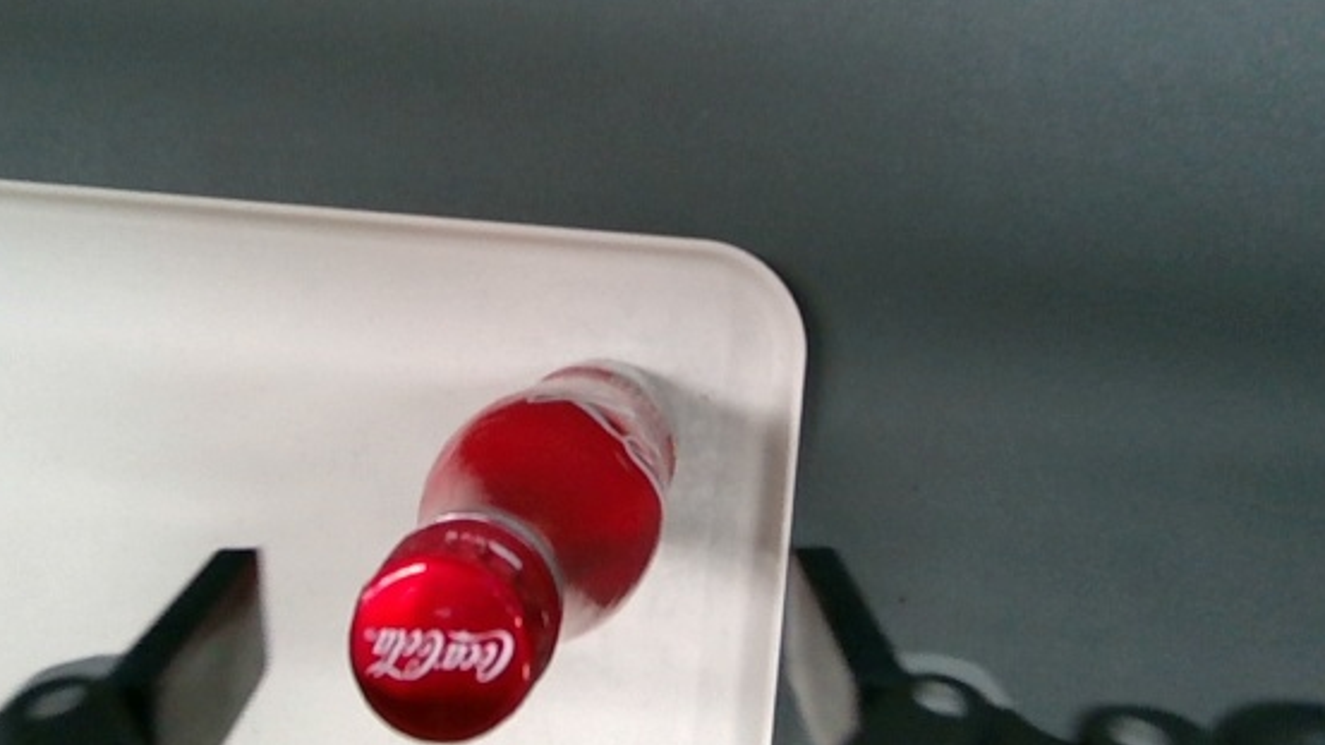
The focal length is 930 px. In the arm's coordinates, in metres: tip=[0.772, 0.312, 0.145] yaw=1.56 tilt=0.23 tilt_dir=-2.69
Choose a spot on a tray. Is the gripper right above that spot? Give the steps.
Tray: at (70, 389)
Where the gripper would land: (516, 569)
Error right in the image ≈ -0.188 m
Error up in the image ≈ 0.022 m
Image right, in the arm's axes = (cos(yaw), sin(yaw)) = (cos(1.56), sin(1.56)) = (0.011, 1.000)
Image up, in the arm's axes = (-sin(yaw), cos(yaw)) = (-1.000, 0.011)
Move = error right · image right + error up · image up = -0.188 · (0.011, 1.000) + 0.022 · (-1.000, 0.011) = (-0.024, -0.188) m
Target = tip + move = (0.772, 0.312) + (-0.024, -0.188) = (0.748, 0.124) m
Distance to move = √((-0.024)² + (-0.188)²) = 0.190 m
Lined up (within 0.02 m)? 0.190 ≥ 0.02, so no
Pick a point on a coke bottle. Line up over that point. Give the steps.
Coke bottle: at (533, 540)
Where the gripper would land: (516, 569)
Error right in the image ≈ 0.004 m
Error up in the image ≈ 0.007 m
Image right, in the arm's axes = (cos(yaw), sin(yaw)) = (cos(1.56), sin(1.56)) = (0.011, 1.000)
Image up, in the arm's axes = (-sin(yaw), cos(yaw)) = (-1.000, 0.011)
Move = error right · image right + error up · image up = 0.004 · (0.011, 1.000) + 0.007 · (-1.000, 0.011) = (-0.007, 0.004) m
Target = tip + move = (0.772, 0.312) + (-0.007, 0.004) = (0.765, 0.316) m
Distance to move = √((-0.007)² + 0.004²) = 0.008 m
Already lined up (within 0.02 m)? 0.008 < 0.02, so yes
